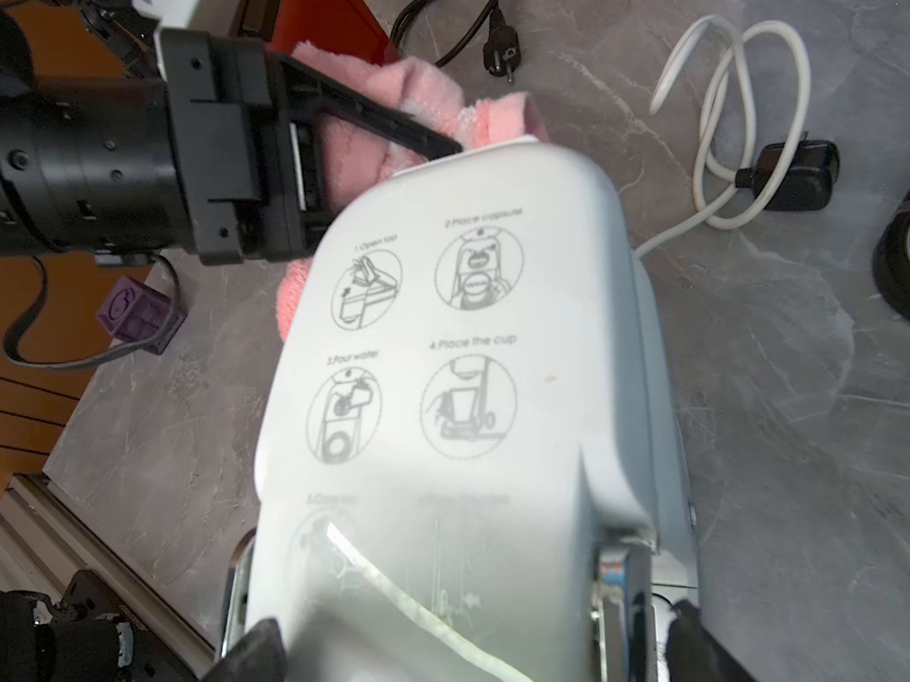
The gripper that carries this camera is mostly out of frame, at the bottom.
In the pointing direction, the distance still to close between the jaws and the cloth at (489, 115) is 16 centimetres.
